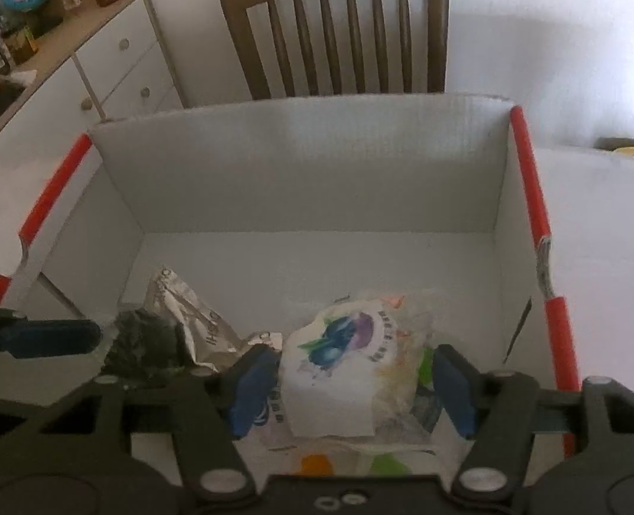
Which one's further back, the spot at pixel (x=532, y=107) or the spot at pixel (x=197, y=240)? Return JSON.
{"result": "spot at pixel (x=532, y=107)"}
depth of the spot at pixel (x=142, y=340)
(Unit: cm) Return JSON.
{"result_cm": 21.6}
Which is nearest the camera out of the spot at pixel (x=68, y=237) and the spot at pixel (x=456, y=19)? Return JSON.
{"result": "spot at pixel (x=68, y=237)"}
how far away is the spot at pixel (x=534, y=120) from the camera in this shot
(Unit: cm) Return JSON.
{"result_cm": 98.4}
